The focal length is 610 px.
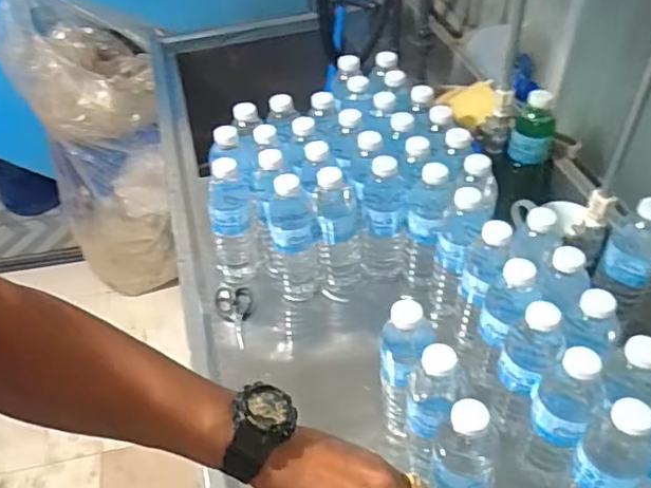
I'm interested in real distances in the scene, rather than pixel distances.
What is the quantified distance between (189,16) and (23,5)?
426 millimetres

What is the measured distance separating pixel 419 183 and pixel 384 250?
11.5 cm

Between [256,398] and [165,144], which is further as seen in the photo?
[165,144]

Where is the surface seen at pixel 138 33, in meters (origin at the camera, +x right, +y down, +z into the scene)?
(-0.480, -0.542, 1.543)

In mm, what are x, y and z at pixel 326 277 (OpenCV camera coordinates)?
(0, 49, 904)

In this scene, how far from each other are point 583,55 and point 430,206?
0.430 metres

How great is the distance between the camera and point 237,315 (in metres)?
0.884

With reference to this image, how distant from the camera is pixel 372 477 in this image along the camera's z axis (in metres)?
0.436

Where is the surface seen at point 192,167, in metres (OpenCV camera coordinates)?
(-0.332, -0.192, 1.512)

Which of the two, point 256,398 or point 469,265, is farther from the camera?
point 469,265

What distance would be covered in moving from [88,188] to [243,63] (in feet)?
1.888

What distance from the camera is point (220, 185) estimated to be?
2.875 ft

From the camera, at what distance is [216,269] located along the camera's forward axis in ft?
3.051

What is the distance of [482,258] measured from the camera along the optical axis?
0.756 metres

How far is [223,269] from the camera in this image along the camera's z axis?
923mm

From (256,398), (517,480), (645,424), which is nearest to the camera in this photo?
(256,398)

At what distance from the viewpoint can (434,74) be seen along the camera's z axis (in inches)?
44.84

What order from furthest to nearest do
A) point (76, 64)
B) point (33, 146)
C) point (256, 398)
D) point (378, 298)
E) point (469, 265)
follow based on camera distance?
point (33, 146) > point (76, 64) > point (378, 298) > point (469, 265) > point (256, 398)

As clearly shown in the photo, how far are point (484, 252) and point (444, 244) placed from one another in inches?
2.16

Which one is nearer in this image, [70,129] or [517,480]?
[517,480]

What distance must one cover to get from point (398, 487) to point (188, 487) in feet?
4.054

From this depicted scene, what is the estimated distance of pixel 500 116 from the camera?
0.921 metres

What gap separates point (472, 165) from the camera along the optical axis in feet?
2.576
